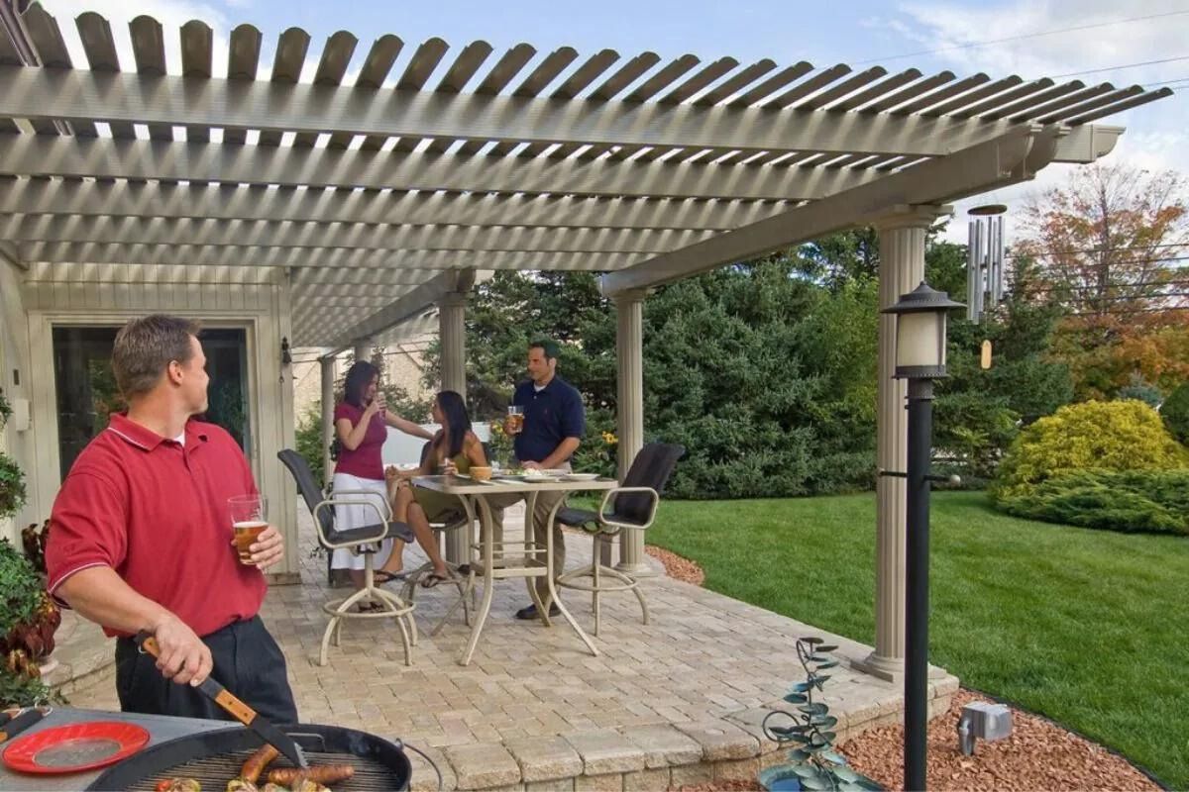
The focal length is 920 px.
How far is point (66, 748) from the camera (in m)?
1.576
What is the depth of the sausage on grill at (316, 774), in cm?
152.5
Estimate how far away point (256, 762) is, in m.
1.550
